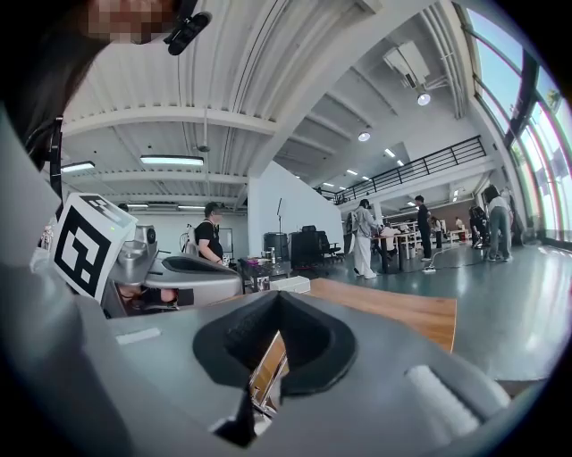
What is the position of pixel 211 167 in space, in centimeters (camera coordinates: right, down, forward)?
(-171.0, -134.1, 282.9)

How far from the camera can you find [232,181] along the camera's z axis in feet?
10.915

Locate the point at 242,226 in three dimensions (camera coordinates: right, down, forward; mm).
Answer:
(-1560, 86, 4983)

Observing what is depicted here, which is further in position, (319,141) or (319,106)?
(319,141)

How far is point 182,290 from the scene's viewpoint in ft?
0.341

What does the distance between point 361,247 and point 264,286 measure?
190.7 centimetres

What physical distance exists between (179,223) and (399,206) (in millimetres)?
9349

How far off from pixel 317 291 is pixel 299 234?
96.89 inches

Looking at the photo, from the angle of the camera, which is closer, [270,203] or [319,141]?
[270,203]

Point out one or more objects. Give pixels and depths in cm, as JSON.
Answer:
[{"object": "ceiling strip light", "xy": [170, 162], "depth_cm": 183.5}]

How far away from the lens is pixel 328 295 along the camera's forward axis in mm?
762

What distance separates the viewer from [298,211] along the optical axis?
4156 mm

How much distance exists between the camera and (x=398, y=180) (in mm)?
4660

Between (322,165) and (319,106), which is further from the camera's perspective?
(322,165)

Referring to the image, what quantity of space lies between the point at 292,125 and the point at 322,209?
3595mm

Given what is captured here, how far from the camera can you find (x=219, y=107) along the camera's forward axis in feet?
4.584

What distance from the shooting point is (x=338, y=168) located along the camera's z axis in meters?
7.082

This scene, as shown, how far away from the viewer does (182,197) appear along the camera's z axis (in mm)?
4012
